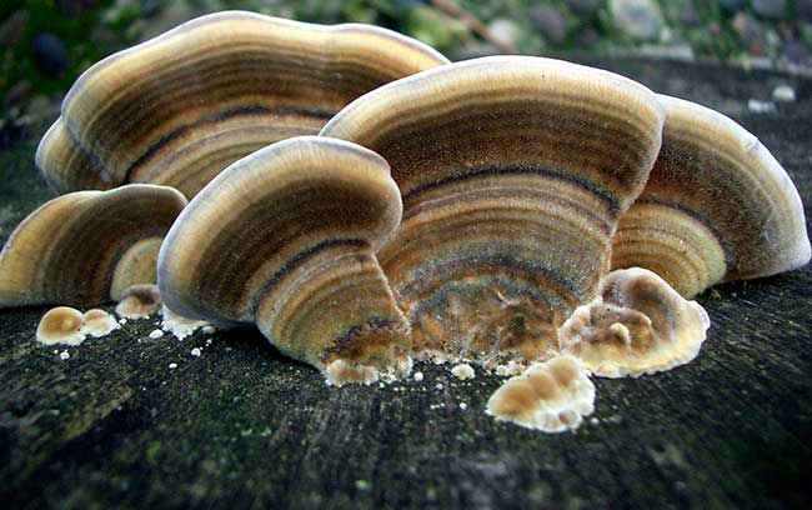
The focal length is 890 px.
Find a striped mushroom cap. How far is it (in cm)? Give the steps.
Location: (216, 98)
Edge pixels: (40, 150), (437, 53)
Size in the image = √((437 − 40)² + (150 − 53)²) = 409 px
Actual size ≈ 5.0 cm
Depth = focal length × actual size ÷ size in the image = 890 × 5.0 ÷ 409 = 10.9 cm
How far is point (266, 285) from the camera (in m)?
0.10
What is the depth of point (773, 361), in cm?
9.8
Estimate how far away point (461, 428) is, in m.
0.09
